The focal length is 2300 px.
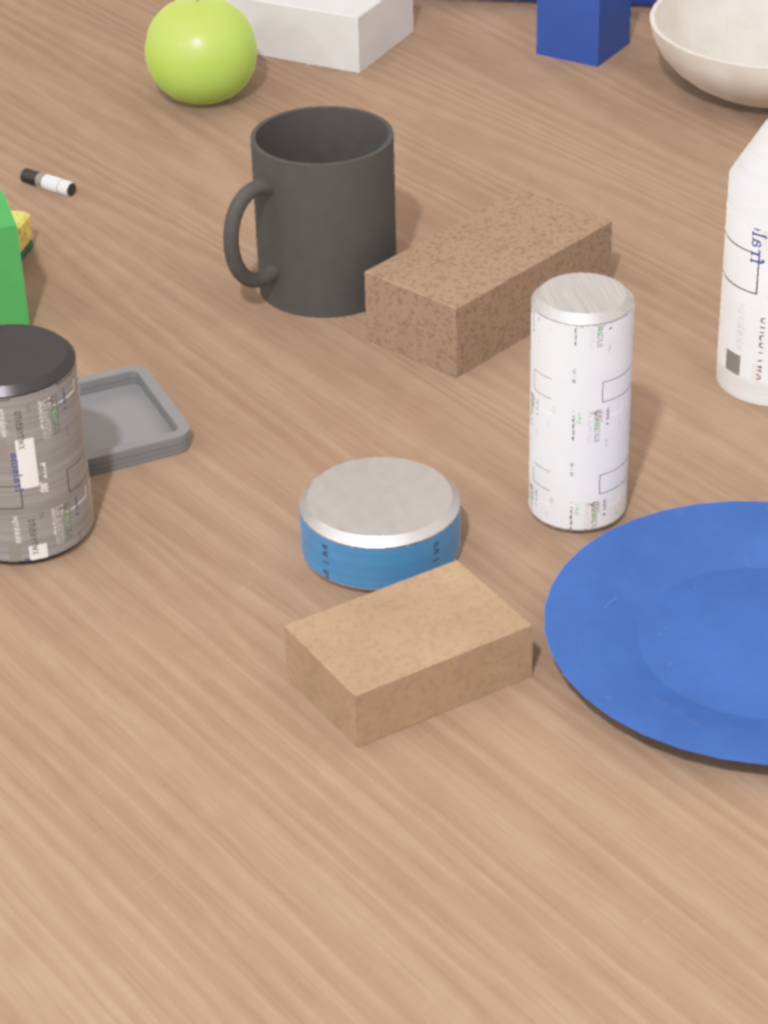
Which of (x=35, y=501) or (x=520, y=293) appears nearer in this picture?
(x=35, y=501)

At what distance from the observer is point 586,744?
1.092 m

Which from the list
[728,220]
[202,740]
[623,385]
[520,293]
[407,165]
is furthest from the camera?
[407,165]

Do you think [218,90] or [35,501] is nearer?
[35,501]

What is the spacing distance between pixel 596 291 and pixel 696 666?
20.2 cm

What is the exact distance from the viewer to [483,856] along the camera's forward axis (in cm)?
102.9

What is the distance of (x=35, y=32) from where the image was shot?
1860mm

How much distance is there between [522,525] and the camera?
4.097 feet

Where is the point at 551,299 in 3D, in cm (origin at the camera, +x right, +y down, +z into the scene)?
(8.6, -10.9, 118.1)

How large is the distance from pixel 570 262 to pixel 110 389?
0.970 ft

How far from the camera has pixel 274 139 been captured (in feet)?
4.787

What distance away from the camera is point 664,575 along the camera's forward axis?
119.5 cm

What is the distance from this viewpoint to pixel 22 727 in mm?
1113

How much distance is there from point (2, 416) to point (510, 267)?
1.198ft

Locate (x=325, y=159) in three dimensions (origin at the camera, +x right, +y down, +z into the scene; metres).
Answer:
(-0.038, -0.227, 1.482)

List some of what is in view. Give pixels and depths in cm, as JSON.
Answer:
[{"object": "box", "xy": [480, 280], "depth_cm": 138.3}, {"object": "can", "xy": [379, 522], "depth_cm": 119.1}]

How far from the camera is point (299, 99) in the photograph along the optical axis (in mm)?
1735

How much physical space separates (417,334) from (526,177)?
10.60 inches
